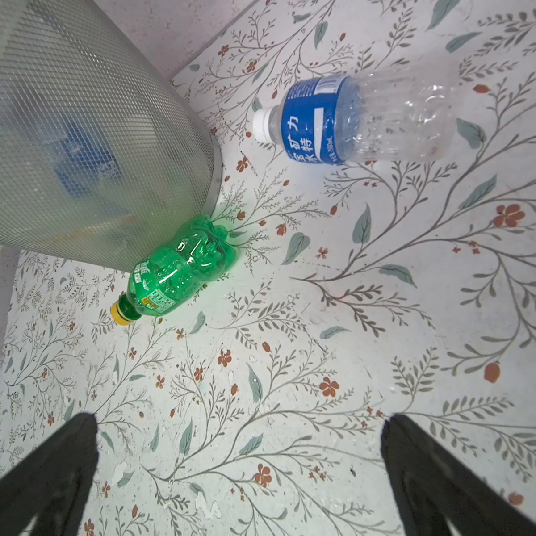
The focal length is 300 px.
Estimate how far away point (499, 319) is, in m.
0.19
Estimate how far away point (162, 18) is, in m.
0.47
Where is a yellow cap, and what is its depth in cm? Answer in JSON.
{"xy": [118, 317], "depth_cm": 34.4}
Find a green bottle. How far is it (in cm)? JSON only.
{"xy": [190, 261], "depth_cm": 28.9}
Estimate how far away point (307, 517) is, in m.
0.22
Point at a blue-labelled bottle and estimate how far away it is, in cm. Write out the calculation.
Location: (324, 127)
Endpoints: (253, 118), (454, 112)
Apparent span = sqrt((454 - 253)^2 + (118 - 112)^2) = 201 px
Real span: about 16.4 cm
Distance = focal length * real span / apparent span = 300 * 16.4 / 201 = 24.5 cm
